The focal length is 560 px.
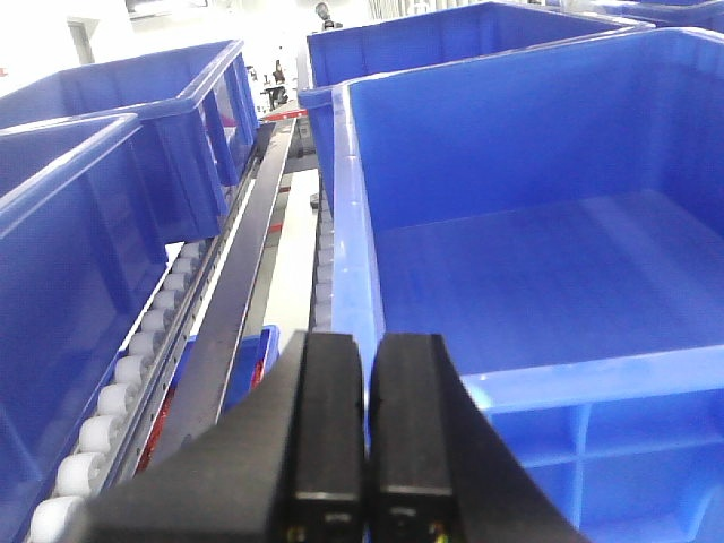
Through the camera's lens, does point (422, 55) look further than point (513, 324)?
Yes

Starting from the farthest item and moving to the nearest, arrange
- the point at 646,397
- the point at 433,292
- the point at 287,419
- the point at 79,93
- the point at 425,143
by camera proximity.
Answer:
the point at 79,93 > the point at 425,143 > the point at 433,292 > the point at 646,397 > the point at 287,419

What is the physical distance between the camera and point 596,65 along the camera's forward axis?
1.699 ft

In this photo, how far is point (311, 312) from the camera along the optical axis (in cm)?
55.5

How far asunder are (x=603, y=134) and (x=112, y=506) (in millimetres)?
572

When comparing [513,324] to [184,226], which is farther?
[184,226]

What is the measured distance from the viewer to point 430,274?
512mm

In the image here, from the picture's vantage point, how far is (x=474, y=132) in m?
0.54

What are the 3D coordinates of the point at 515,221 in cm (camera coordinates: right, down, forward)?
(16.8, -2.6, 56.7)

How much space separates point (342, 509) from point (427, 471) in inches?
0.50

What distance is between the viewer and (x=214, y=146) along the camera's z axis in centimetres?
73.8

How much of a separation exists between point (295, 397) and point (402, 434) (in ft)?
0.06

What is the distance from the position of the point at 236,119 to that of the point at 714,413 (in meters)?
0.80

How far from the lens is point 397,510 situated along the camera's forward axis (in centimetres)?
7.6

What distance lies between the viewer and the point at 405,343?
10.8 cm

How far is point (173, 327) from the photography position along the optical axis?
55.2cm

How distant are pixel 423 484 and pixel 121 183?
51.9 cm

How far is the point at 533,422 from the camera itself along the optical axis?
6.58 inches

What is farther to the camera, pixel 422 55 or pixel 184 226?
pixel 422 55

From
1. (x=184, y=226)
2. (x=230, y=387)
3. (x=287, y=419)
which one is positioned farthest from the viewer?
(x=184, y=226)

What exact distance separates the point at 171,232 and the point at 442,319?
349 mm

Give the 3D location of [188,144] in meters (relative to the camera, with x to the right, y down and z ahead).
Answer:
(-0.174, -0.111, 0.607)

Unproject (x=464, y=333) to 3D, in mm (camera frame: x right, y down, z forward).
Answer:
(90, 68, 436)
